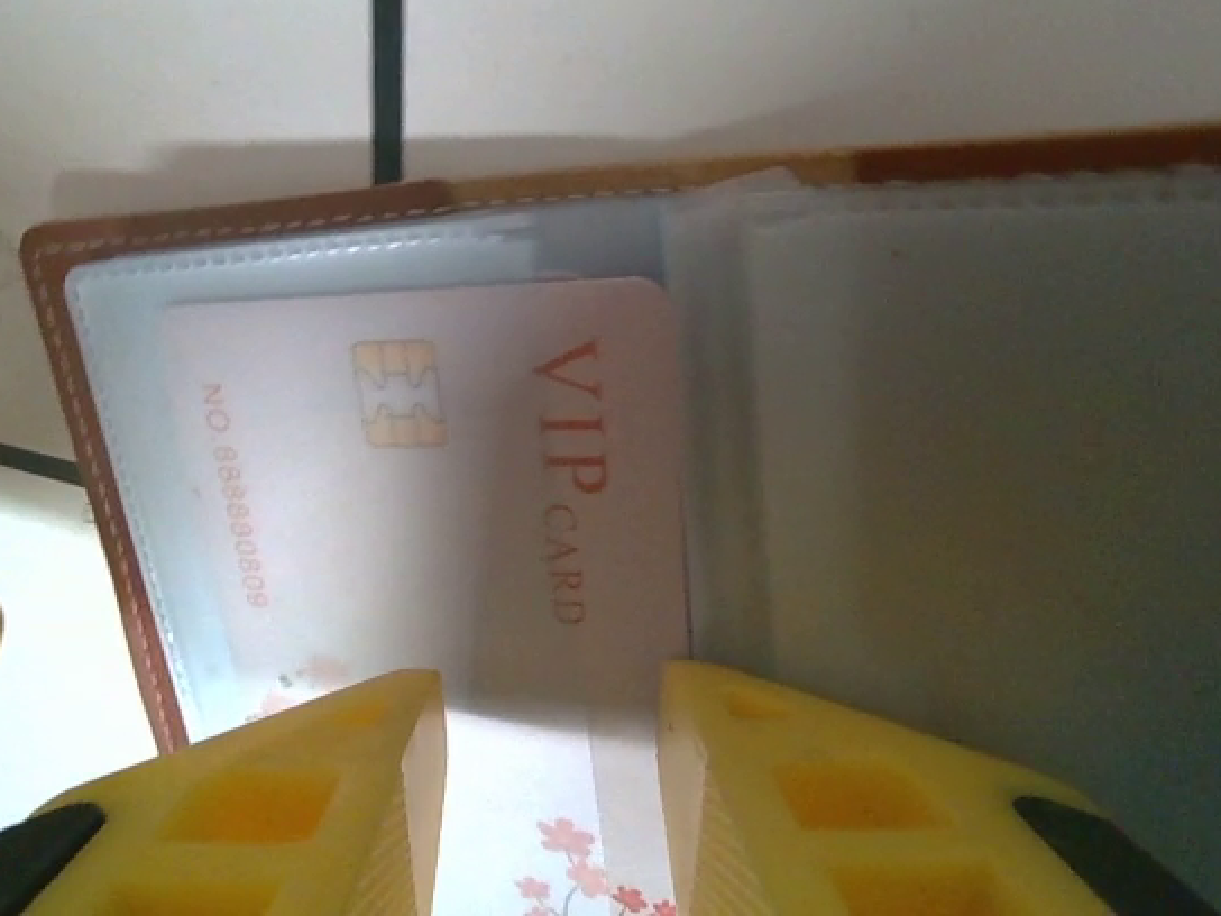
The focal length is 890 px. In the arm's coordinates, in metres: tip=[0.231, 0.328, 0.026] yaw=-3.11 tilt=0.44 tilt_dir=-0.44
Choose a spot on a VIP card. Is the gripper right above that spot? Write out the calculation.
VIP card: pixel (488, 490)
Where the gripper would land: (563, 694)
Offset right in the picture ≈ -0.008 m
Offset up in the picture ≈ 0.023 m
Picture right, in the arm's axes = (cos(yaw), sin(yaw)) = (cos(-3.11), sin(-3.11)) = (-1.000, -0.032)
Picture up, in the arm's axes = (-sin(yaw), cos(yaw)) = (0.032, -1.000)
Move = offset right × picture right + offset up × picture up = -0.008 × (-1.000, -0.032) + 0.023 × (0.032, -1.000) = (0.009, -0.023) m
Goal = tip + move = (0.231, 0.328) + (0.009, -0.023) = (0.240, 0.305) m
Distance to move = √(0.009² + (-0.023)²) = 0.025 m
Lined up (within 0.02 m)? 0.025 ≥ 0.02, so no
